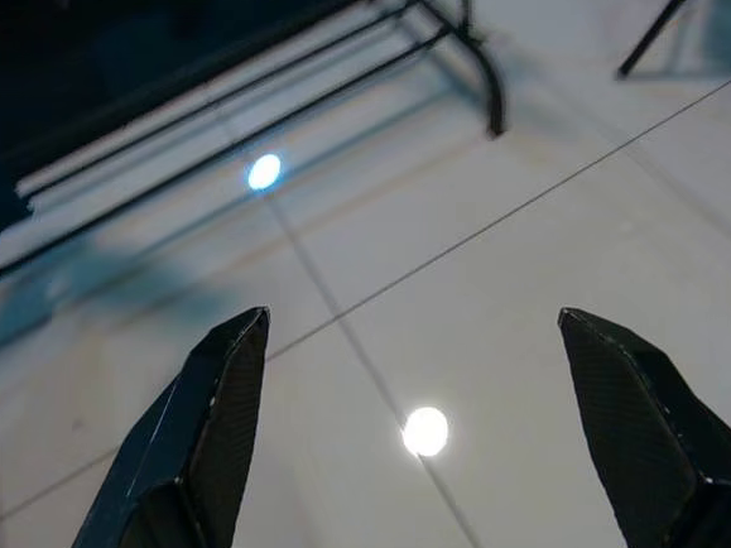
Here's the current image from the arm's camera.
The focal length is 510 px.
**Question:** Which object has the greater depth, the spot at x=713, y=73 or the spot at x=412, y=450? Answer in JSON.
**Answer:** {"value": "spot at x=713, y=73"}

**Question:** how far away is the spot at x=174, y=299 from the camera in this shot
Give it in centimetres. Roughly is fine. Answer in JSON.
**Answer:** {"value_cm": 87}

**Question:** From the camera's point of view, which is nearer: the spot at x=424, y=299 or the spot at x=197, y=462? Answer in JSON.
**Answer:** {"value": "spot at x=197, y=462"}

